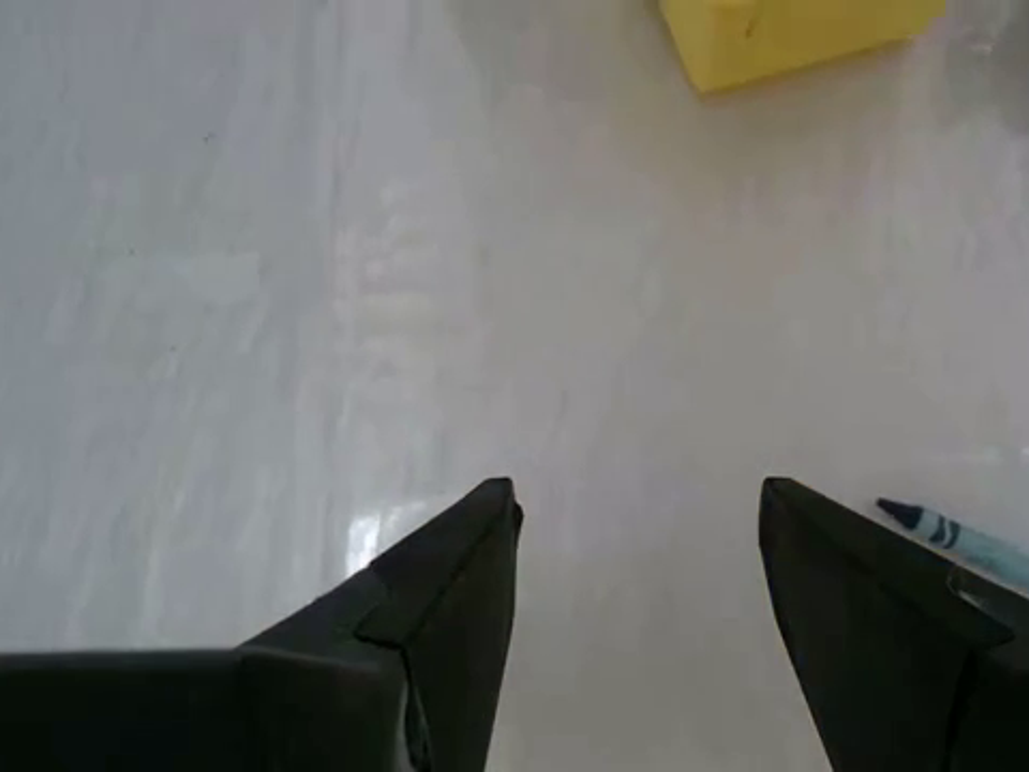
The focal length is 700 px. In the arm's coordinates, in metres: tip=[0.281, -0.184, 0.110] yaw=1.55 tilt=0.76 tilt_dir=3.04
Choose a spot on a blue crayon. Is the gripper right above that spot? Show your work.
Blue crayon: at (976, 547)
Going straight down, the gripper lands at: (588, 589)
Error right in the image ≈ 0.112 m
Error up in the image ≈ 0.011 m
Image right, in the arm's axes = (cos(yaw), sin(yaw)) = (cos(1.55), sin(1.55)) = (0.021, 1.000)
Image up, in the arm's axes = (-sin(yaw), cos(yaw)) = (-1.000, 0.021)
Move = error right × image right + error up × image up = 0.112 × (0.021, 1.000) + 0.011 × (-1.000, 0.021) = (-0.009, 0.112) m
Goal = tip + move = (0.281, -0.184) + (-0.009, 0.112) = (0.272, -0.072) m
Length of the move = √((-0.009)² + 0.112²) = 0.112 m
Lined up (within 0.02 m)? 0.112 ≥ 0.02, so no
